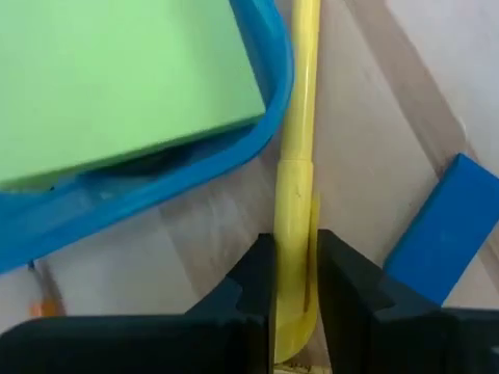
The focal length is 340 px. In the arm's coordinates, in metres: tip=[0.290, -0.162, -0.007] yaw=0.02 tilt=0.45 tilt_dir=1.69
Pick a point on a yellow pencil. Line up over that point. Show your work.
Yellow pencil: at (296, 156)
Where the gripper would land: (292, 249)
Gap right in the image ~ 0.002 m
Gap up in the image ~ 0.029 m
Image right, in the arm's axes = (cos(yaw), sin(yaw)) = (cos(0.02), sin(0.02)) = (1.000, 0.020)
Image up, in the arm's axes = (-sin(yaw), cos(yaw)) = (-0.020, 1.000)
Move = gap right * image right + gap up * image up = 0.002 * (1.000, 0.020) + 0.029 * (-0.020, 1.000) = (0.001, 0.029) m
New position = tip + move = (0.290, -0.162) + (0.001, 0.029) = (0.291, -0.133) m
Distance to move = sqrt(0.001**2 + 0.029**2) = 0.029 m
Lined up before moving (within 0.02 m)? 0.029 >= 0.02, so no
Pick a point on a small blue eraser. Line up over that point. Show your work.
Small blue eraser: at (446, 234)
Where the gripper would land: (292, 249)
Gap right in the image ~ 0.048 m
Gap up in the image ~ 0.004 m
Image right, in the arm's axes = (cos(yaw), sin(yaw)) = (cos(0.02), sin(0.02)) = (1.000, 0.020)
Image up, in the arm's axes = (-sin(yaw), cos(yaw)) = (-0.020, 1.000)
Move = gap right * image right + gap up * image up = 0.048 * (1.000, 0.020) + 0.004 * (-0.020, 1.000) = (0.048, 0.005) m
New position = tip + move = (0.290, -0.162) + (0.048, 0.005) = (0.338, -0.157) m
Distance to move = sqrt(0.048**2 + 0.005**2) = 0.048 m
Lined up before moving (within 0.02 m)? 0.048 >= 0.02, so no
